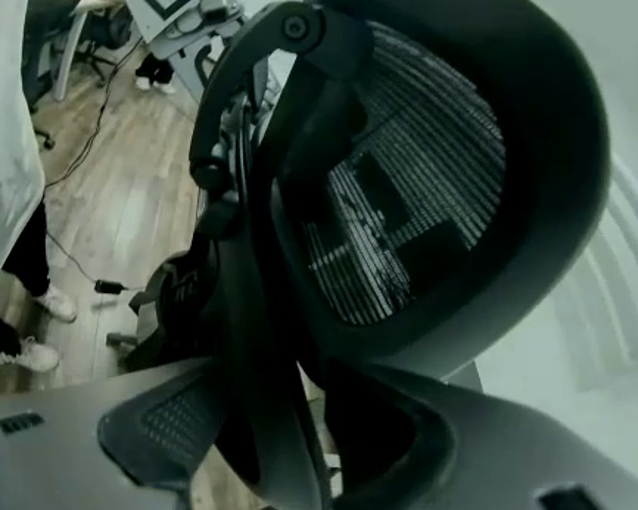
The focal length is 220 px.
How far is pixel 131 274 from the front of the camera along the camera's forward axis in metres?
0.832

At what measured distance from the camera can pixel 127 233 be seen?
2.923 ft

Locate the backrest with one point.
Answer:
[417, 207]

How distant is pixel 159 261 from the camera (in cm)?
98.6

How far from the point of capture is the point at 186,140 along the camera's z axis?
1.565 metres

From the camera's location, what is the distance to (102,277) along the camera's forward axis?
708 millimetres

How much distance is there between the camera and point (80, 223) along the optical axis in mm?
695

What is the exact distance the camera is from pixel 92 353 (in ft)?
1.820

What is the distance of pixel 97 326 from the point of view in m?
0.617
